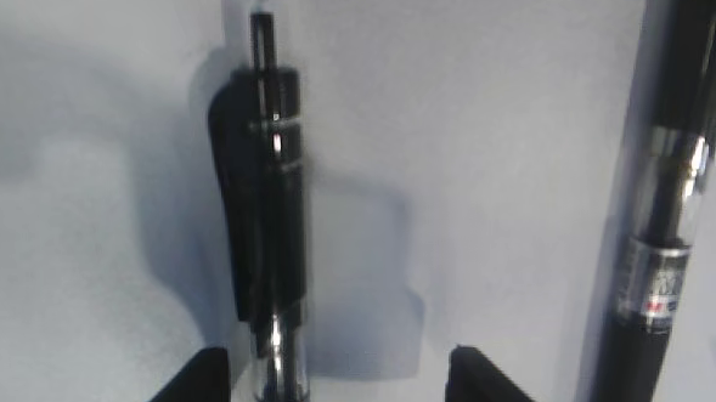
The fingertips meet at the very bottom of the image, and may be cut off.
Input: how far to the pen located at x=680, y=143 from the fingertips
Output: I'd put it at 0.081 meters.
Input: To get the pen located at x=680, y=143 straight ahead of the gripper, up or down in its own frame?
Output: Move the gripper up.
